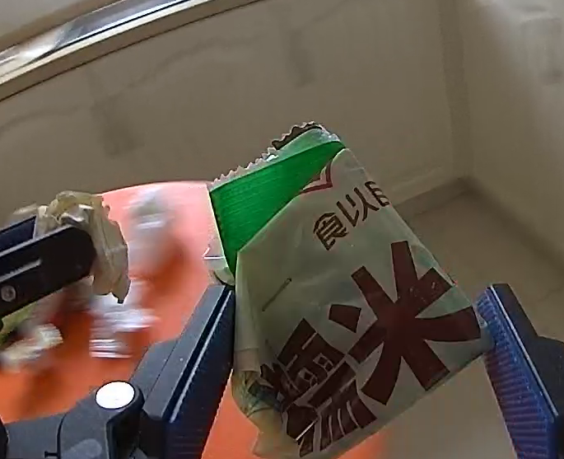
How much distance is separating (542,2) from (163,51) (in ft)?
2.616

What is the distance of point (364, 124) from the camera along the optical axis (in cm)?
126.3

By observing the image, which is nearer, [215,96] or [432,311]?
[432,311]

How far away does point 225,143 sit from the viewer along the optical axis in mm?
1198

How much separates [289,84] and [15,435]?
45.02 inches

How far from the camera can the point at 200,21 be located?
102.6 cm

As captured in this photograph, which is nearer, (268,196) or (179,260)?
(268,196)

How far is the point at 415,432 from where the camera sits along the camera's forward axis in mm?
966

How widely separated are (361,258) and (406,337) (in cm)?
2.0

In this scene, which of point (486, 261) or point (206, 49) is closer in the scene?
point (206, 49)

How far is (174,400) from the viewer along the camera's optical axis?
0.087 m

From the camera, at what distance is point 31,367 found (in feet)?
1.308

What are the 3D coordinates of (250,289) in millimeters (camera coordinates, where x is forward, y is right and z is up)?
(115, -7, -14)

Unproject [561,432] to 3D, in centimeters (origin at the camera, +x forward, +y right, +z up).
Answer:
(6.9, 4.4, -3.5)

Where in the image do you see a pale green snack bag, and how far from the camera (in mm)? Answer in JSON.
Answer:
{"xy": [350, 322], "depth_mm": 110}

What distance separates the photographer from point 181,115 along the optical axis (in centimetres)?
113.0

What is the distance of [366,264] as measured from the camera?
0.110m

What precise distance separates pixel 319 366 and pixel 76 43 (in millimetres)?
1137

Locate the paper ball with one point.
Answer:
(95, 223)
